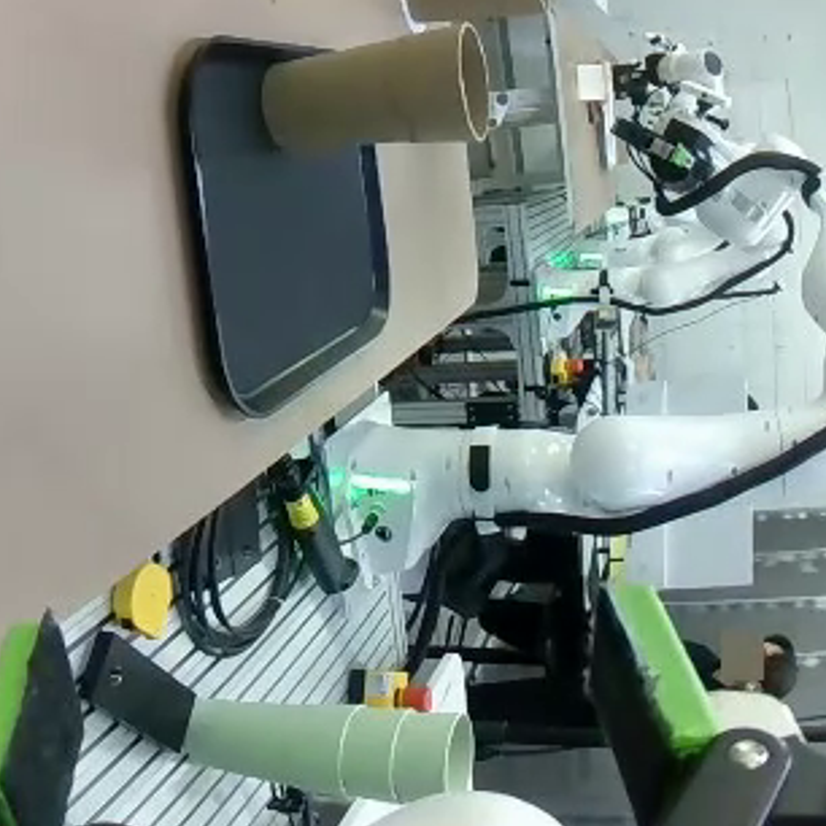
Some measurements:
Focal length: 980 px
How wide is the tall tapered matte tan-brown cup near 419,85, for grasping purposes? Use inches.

2.8 in

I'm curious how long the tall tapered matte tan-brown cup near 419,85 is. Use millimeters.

169 mm

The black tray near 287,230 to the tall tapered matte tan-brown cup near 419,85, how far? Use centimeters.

16.3 cm

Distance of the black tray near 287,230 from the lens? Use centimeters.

75.6 cm

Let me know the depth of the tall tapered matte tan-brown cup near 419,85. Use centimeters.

66.6 cm

